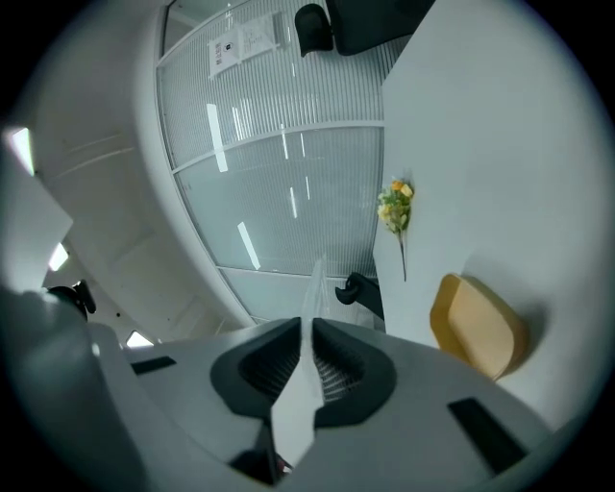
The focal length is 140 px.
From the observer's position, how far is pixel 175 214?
124.7 cm

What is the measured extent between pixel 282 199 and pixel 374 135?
2.181 feet

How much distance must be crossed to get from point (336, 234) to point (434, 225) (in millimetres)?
733

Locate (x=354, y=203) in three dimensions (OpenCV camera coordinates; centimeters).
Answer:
(28.1, -25.8, 85.1)

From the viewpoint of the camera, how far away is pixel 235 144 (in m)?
0.77

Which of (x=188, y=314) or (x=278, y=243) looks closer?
(x=278, y=243)

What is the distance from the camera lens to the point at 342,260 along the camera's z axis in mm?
1111

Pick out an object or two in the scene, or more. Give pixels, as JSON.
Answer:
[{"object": "tan rounded block", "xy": [477, 327]}, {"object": "thin translucent sheet", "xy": [315, 289]}]

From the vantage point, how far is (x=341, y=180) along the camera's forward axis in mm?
792

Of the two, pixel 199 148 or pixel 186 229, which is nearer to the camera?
pixel 199 148

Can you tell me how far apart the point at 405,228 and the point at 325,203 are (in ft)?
1.80

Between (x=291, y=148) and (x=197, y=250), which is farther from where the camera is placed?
(x=197, y=250)

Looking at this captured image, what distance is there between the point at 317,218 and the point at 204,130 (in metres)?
1.05

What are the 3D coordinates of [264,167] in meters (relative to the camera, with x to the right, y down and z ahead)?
(-0.279, -0.493, 0.837)

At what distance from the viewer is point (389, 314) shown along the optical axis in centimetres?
53.9

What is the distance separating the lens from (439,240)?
25.5cm

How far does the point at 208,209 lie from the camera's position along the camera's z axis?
3.664 ft

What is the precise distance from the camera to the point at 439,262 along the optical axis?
25.1cm
